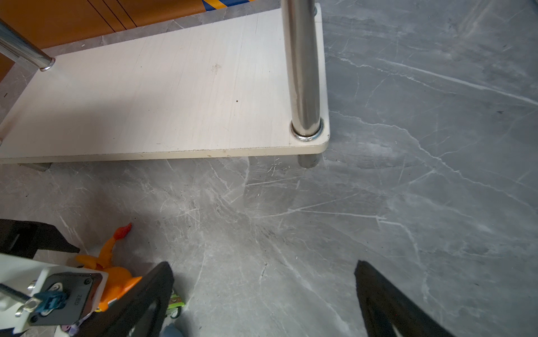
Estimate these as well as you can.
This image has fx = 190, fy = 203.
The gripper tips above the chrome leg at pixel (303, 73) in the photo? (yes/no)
No.
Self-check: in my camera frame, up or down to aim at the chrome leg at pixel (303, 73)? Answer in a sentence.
To point right at the chrome leg at pixel (303, 73), the image-frame shift for the gripper is up.
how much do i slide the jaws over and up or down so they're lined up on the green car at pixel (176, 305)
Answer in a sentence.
The gripper is lined up with the green car at pixel (176, 305) once it moves 90 mm left and 118 mm down.
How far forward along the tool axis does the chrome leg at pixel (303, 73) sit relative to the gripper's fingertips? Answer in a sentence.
The axial distance from the jaws to the chrome leg at pixel (303, 73) is 63 mm.
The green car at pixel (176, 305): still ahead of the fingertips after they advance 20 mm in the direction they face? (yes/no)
Yes
